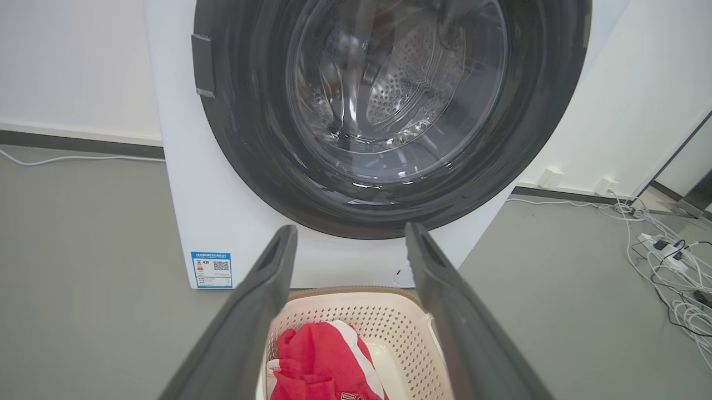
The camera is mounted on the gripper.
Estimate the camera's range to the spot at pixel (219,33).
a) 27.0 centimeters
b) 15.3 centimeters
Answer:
a
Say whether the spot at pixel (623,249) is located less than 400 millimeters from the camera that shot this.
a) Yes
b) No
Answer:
b
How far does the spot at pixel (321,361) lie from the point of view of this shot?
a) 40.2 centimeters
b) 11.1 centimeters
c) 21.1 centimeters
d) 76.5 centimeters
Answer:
a
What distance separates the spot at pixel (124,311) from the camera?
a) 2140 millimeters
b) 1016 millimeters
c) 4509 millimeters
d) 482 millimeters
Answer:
d
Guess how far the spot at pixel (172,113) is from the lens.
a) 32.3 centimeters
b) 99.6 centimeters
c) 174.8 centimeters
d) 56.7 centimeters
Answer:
a
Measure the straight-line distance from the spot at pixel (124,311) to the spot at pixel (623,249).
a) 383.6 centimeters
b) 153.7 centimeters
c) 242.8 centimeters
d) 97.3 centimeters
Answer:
b
